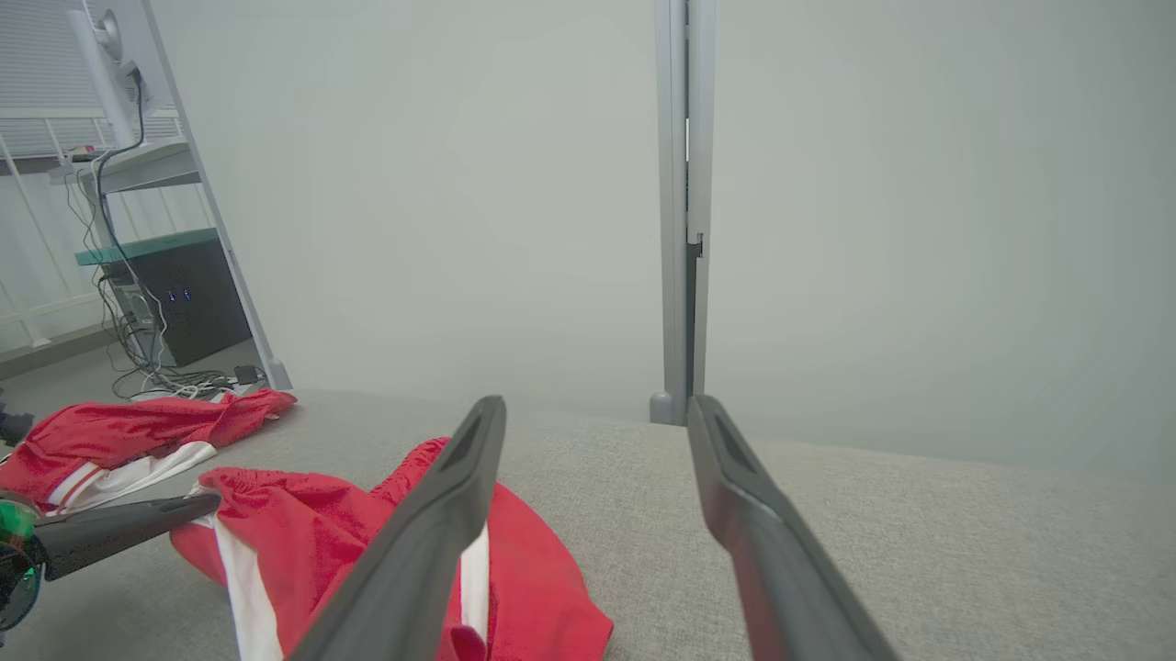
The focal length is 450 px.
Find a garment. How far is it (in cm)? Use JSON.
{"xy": [99, 451], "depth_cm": 38.8}
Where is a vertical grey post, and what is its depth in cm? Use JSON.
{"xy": [667, 402], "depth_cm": 77.6}
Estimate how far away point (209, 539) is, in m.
0.254
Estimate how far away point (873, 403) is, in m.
0.650
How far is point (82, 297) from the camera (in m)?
2.127
